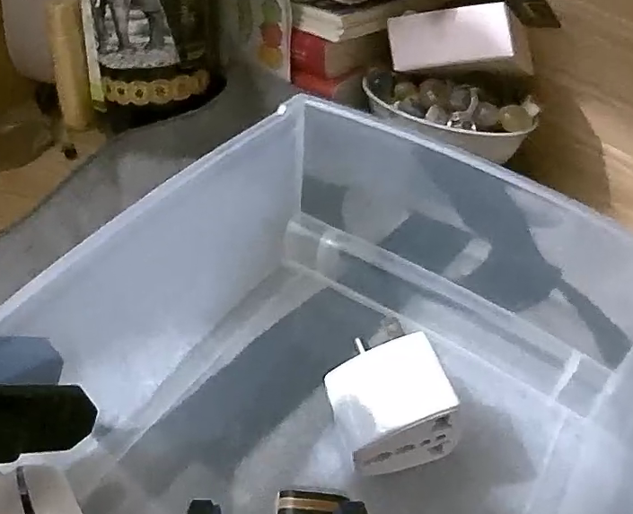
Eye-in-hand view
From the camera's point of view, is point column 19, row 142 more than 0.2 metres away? Yep.
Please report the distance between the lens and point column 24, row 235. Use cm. About 26 centimetres.
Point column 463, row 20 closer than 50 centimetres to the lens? Yep.
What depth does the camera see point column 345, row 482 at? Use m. About 0.17 metres.
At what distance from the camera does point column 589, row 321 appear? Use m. About 0.19 metres.
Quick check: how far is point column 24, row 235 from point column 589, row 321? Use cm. About 26 centimetres.
